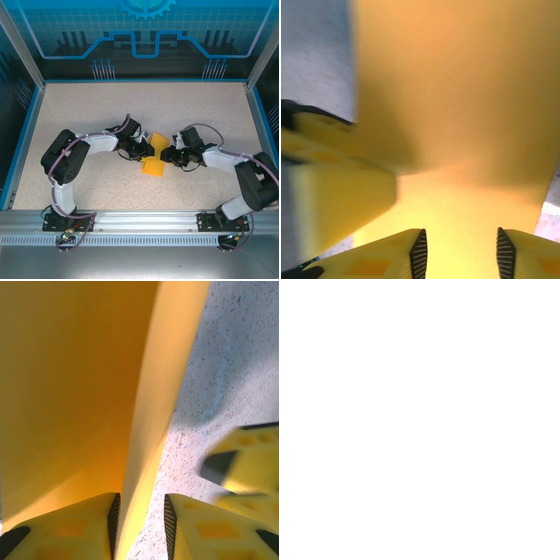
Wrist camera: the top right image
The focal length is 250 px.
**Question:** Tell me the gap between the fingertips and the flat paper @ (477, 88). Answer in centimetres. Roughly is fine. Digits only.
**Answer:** 6

